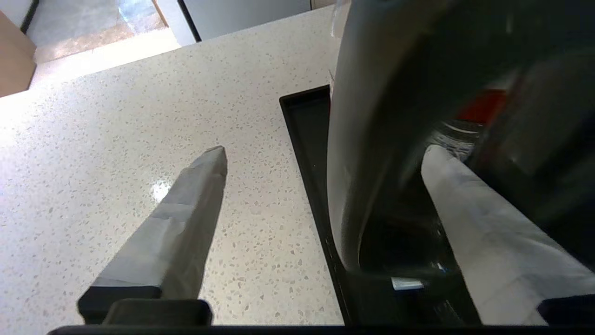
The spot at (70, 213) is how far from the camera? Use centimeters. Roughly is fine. 32 cm
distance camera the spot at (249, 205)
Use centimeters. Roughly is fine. 30 cm
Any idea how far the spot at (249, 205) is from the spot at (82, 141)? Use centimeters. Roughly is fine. 25 cm
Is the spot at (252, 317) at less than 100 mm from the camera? No
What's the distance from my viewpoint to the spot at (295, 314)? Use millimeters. 237 mm
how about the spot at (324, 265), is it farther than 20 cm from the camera Yes
